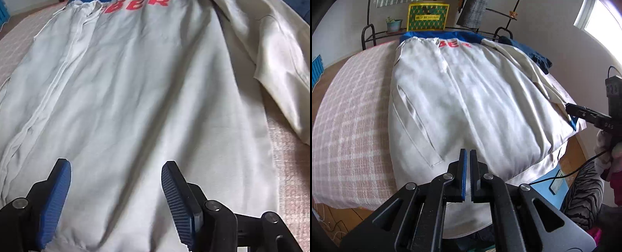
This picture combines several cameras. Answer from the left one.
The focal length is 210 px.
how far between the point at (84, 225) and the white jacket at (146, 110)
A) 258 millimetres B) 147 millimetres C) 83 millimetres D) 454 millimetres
B) 147 millimetres
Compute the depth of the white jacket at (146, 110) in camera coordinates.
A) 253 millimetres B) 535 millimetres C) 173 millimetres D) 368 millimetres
A) 253 millimetres
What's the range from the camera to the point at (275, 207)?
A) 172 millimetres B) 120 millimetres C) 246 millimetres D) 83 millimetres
A) 172 millimetres
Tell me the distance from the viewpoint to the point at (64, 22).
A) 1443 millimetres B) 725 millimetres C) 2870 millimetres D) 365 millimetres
D) 365 millimetres
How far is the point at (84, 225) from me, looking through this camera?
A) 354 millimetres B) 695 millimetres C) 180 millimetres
C) 180 millimetres
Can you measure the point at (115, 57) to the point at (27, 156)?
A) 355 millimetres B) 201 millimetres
B) 201 millimetres
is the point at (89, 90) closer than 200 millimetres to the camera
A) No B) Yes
A) No
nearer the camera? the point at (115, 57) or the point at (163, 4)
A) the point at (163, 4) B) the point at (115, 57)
B) the point at (115, 57)
